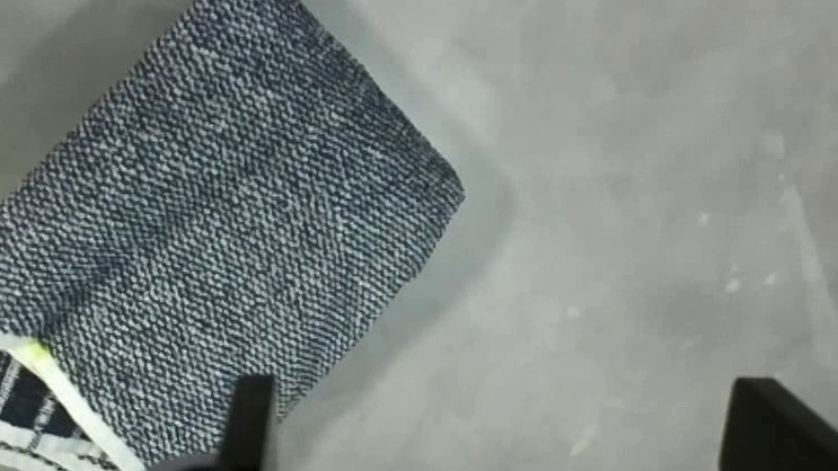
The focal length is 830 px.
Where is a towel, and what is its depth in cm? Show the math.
Location: (208, 241)
Endpoints: (55, 398), (368, 75)
Apparent size = √((368 - 55)² + (398 - 75)²) = 450 px
True size ≈ 17.6 cm
Distance from the camera = focal length × true size / apparent size = 830 × 17.6 / 450 = 32.5 cm
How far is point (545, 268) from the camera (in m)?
0.452
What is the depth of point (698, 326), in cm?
50.4
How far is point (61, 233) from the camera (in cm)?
29.2
